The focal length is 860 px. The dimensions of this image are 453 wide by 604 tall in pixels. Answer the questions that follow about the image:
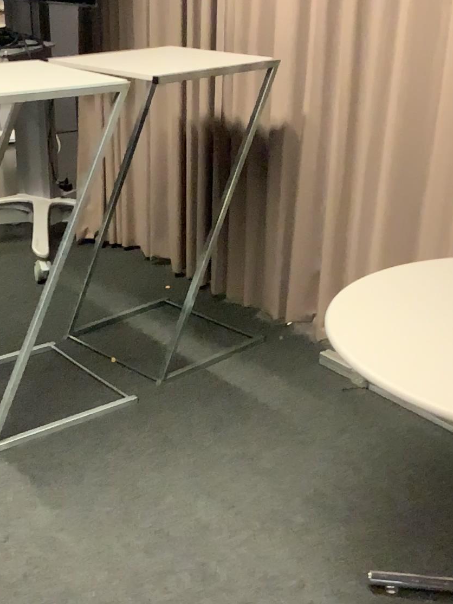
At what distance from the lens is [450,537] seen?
7.82 ft

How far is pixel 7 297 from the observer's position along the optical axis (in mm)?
3872

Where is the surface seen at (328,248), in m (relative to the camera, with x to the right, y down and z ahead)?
(0.39, -0.20, 3.39)

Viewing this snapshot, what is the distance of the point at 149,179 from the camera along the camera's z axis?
4192 mm

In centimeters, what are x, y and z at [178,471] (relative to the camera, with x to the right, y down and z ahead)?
(-15, 52, 263)

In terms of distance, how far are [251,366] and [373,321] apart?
144cm

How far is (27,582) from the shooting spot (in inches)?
83.8

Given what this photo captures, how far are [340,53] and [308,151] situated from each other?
0.38m

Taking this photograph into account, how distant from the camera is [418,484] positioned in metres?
2.62

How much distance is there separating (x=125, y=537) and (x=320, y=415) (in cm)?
93

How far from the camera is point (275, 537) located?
2.35 metres

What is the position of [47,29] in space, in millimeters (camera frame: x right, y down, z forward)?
(-826, -1260, 4017)

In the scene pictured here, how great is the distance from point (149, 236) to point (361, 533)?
227cm

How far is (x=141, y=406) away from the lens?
9.82 feet

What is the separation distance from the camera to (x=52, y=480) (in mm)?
2557

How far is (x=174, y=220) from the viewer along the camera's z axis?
4.15 metres
